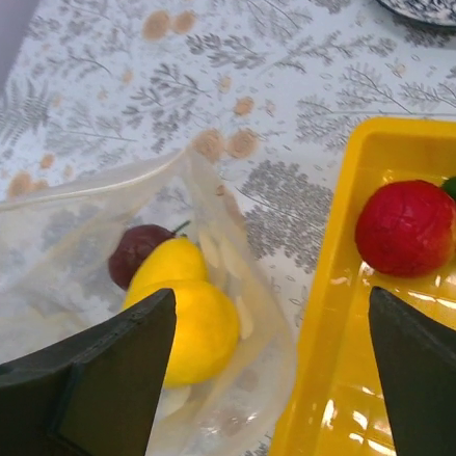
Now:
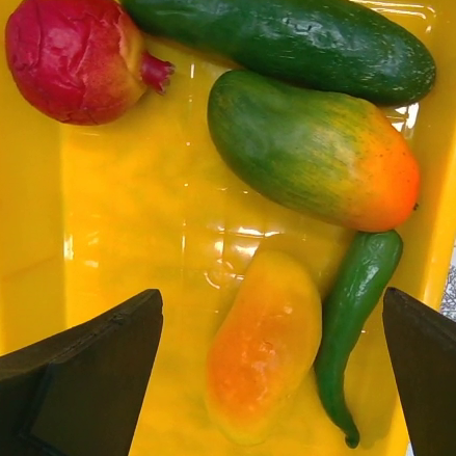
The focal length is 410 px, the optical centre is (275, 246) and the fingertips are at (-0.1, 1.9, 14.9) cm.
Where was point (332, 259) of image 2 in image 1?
out of view
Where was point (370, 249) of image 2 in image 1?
out of view
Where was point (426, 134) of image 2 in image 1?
out of view
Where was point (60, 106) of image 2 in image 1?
[394, 260]
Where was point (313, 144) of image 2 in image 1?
out of view
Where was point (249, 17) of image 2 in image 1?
out of view
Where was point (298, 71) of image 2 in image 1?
out of view
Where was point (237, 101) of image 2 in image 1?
out of view
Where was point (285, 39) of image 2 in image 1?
out of view
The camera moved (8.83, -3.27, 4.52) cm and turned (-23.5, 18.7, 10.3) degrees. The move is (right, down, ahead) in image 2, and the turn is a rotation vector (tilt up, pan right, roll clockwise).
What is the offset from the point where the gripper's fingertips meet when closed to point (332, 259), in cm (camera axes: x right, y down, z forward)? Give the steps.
Same point in image 1: out of view, so can't triangulate
Depth by eye ≈ 26.3 cm
Right of the camera = (x - centre x) × depth / focal length = (332 - 275) × 26.3 / 410 = 3.7 cm
Down from the camera = (y - centre y) × depth / focal length = (259 - 246) × 26.3 / 410 = 0.8 cm
From the fingertips = (right, down, depth) - fingertips = (3.7, 0.8, 26.3) - (-0.1, 1.9, 14.9) = (3.8, -1.1, 11.4) cm
Is that point where the fingertips would close? no
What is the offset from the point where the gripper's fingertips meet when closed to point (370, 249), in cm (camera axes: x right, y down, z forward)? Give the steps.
Same point in image 1: out of view, so can't triangulate
Depth by eye ≈ 22.9 cm
Right of the camera = (x - centre x) × depth / focal length = (370 - 275) × 22.9 / 410 = 5.3 cm
Down from the camera = (y - centre y) × depth / focal length = (249 - 246) × 22.9 / 410 = 0.2 cm
From the fingertips = (right, down, depth) - fingertips = (5.3, 0.2, 22.9) - (-0.1, 1.9, 14.9) = (5.4, -1.7, 8.0) cm
Is that point where the fingertips would close? no
